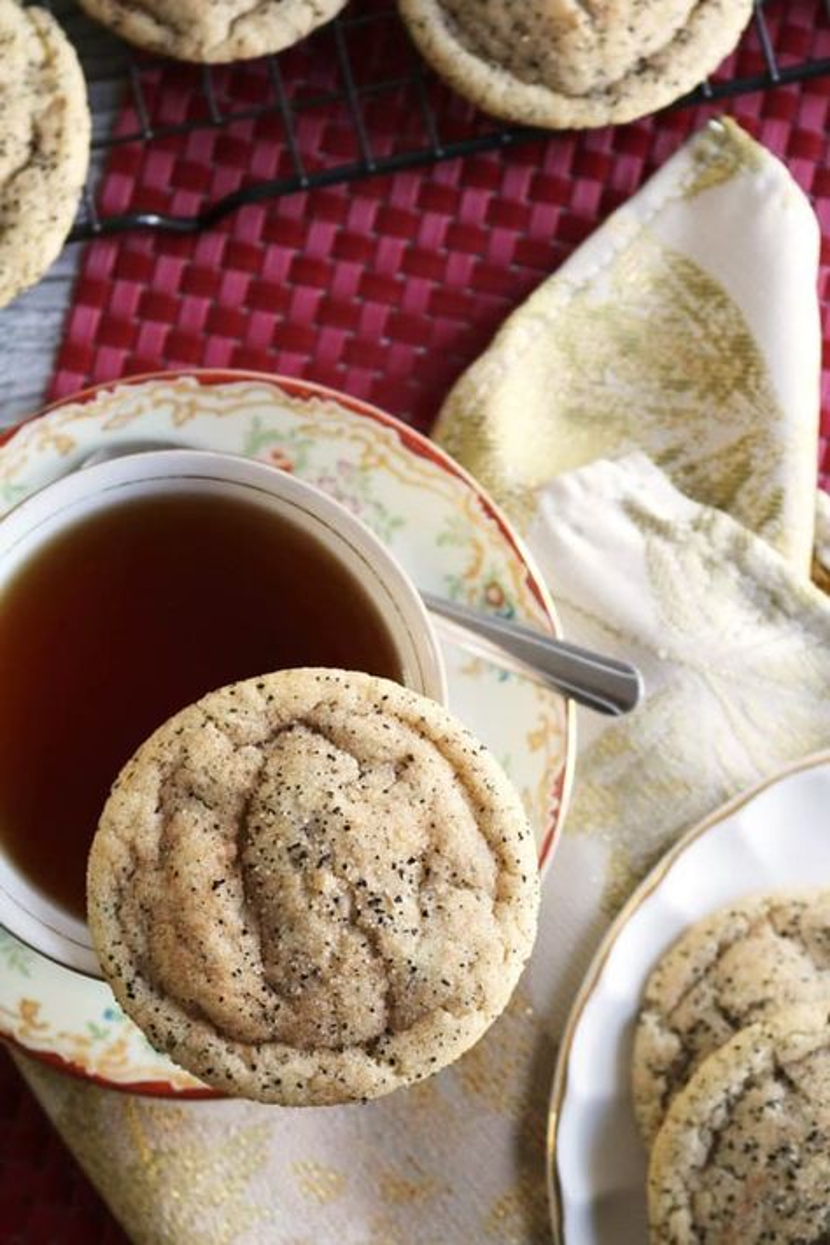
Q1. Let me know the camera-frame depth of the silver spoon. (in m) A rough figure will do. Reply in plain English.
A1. It's about 0.56 m away.

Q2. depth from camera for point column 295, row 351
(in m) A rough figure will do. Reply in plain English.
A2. Maybe 0.62 m.

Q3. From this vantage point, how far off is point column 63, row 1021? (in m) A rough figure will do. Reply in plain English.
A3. That's 0.57 m.

